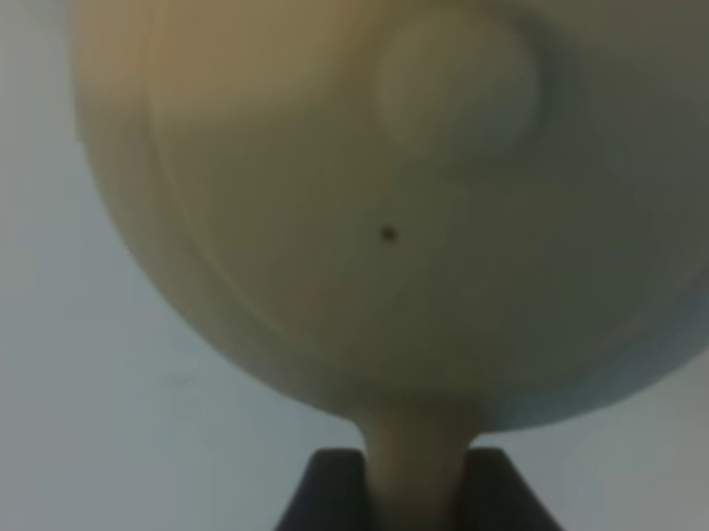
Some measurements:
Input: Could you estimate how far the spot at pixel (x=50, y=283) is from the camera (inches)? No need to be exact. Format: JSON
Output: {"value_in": 15}
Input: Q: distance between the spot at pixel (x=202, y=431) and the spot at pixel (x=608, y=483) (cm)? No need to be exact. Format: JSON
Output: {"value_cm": 16}
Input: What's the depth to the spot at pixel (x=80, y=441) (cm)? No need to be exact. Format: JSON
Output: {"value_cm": 39}
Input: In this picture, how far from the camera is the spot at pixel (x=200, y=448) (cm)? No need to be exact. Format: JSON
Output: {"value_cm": 40}
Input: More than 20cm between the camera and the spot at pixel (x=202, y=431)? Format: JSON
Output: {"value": true}
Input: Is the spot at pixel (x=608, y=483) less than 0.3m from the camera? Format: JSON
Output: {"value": false}
